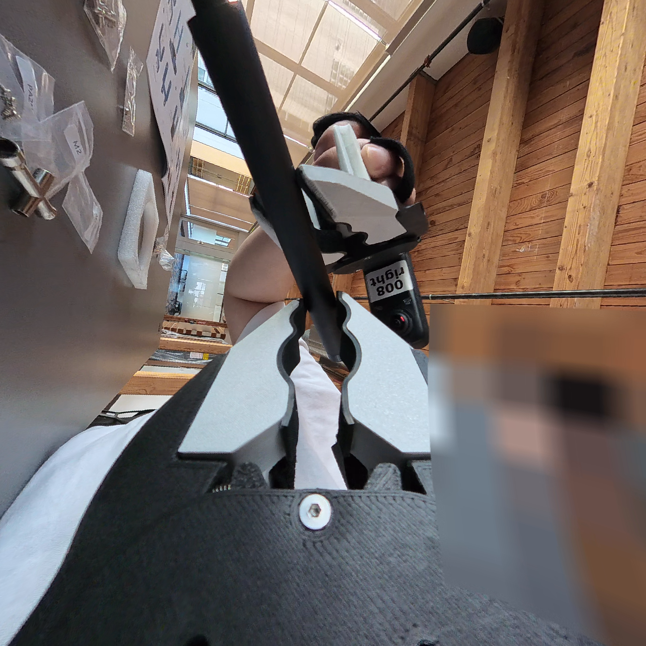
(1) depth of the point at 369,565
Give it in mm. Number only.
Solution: 44
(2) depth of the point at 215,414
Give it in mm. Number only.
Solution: 73
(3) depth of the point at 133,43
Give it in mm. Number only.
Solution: 244
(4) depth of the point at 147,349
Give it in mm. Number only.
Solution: 624
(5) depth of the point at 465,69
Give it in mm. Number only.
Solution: 3037
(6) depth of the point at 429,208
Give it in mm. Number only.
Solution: 3217
